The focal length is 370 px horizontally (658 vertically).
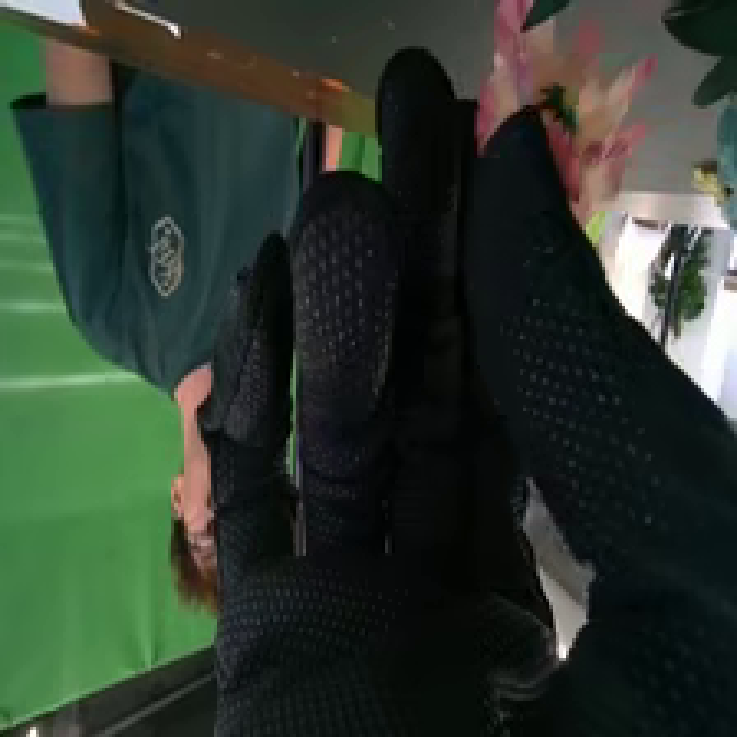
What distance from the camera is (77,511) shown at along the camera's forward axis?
1.08 metres

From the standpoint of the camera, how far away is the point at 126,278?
2.149ft

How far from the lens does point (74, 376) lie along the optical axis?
1019 mm

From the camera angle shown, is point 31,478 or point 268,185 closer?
point 268,185

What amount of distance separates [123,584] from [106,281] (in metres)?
0.79

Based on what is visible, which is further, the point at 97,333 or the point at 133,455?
the point at 133,455

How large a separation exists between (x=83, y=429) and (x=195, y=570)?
0.56m

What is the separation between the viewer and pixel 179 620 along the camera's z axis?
4.297 feet

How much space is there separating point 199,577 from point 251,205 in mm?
443

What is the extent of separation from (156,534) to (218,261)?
2.623 ft

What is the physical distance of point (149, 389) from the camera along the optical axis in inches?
45.22

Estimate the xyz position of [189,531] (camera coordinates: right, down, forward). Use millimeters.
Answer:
(-369, 188, 746)

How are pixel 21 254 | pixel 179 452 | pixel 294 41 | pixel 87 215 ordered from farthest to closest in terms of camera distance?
pixel 179 452, pixel 21 254, pixel 87 215, pixel 294 41

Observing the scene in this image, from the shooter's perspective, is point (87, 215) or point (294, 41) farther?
point (87, 215)

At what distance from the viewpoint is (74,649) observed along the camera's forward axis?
1122mm

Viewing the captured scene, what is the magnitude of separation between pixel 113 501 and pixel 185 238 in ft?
2.47

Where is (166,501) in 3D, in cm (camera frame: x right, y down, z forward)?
(-68.5, 25.4, 123.0)

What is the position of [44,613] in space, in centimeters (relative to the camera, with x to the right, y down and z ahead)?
(-94.5, 40.2, 106.4)

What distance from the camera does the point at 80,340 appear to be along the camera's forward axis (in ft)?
3.33

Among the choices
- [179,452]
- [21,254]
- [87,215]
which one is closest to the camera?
[87,215]

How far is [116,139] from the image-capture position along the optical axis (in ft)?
1.97

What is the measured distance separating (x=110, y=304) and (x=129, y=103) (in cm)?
20.3

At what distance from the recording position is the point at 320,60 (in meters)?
0.20
